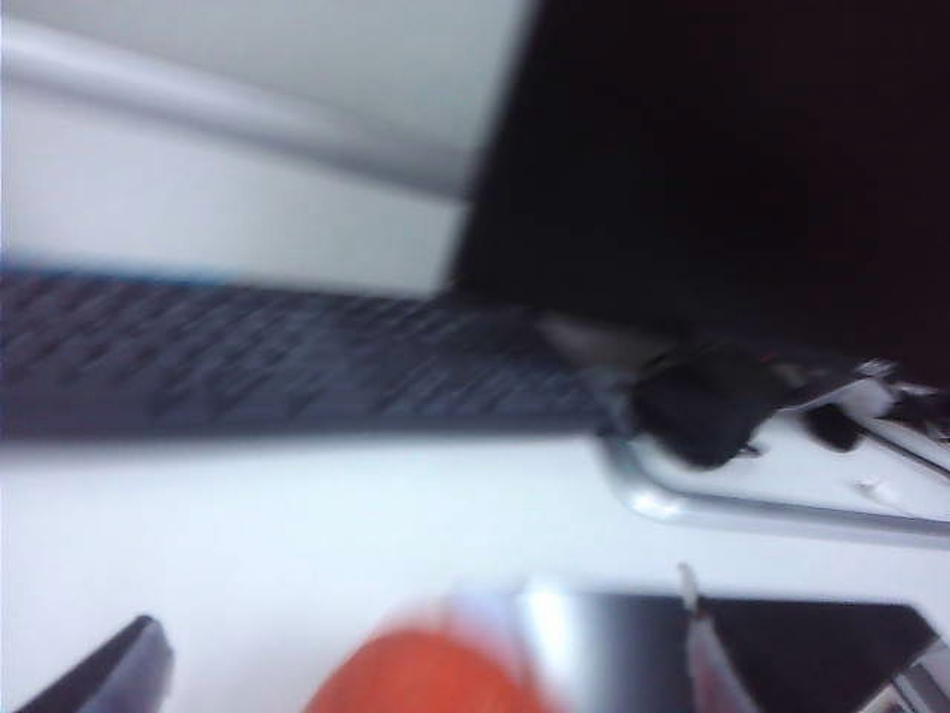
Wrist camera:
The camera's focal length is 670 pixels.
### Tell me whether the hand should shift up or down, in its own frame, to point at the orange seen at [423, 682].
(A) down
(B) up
(A) down

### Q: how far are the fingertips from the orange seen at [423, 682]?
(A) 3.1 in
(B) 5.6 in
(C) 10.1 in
(A) 3.1 in

